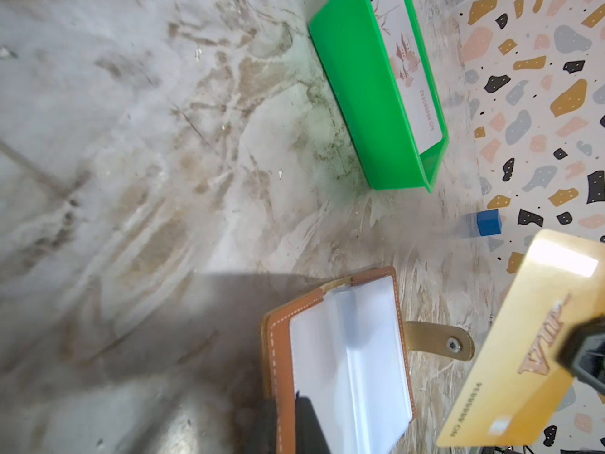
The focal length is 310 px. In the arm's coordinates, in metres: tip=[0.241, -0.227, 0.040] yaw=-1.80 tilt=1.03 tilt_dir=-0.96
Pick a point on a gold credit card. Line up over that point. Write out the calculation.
Gold credit card: at (515, 349)
Where the gripper would land: (221, 405)
Gap right in the image ≈ 0.066 m
Gap up in the image ≈ 0.017 m
Image right, in the arm's axes = (cos(yaw), sin(yaw)) = (cos(-1.80), sin(-1.80)) = (-0.227, -0.974)
Image up, in the arm's axes = (-sin(yaw), cos(yaw)) = (0.974, -0.227)
Move = gap right · image right + gap up · image up = 0.066 · (-0.227, -0.974) + 0.017 · (0.974, -0.227) = (0.002, -0.068) m
Target = tip + move = (0.241, -0.227) + (0.002, -0.068) = (0.243, -0.295) m
Distance to move = √(0.002² + (-0.068)²) = 0.068 m
Lined up to begin with (within 0.02 m)? 0.068 ≥ 0.02, so no
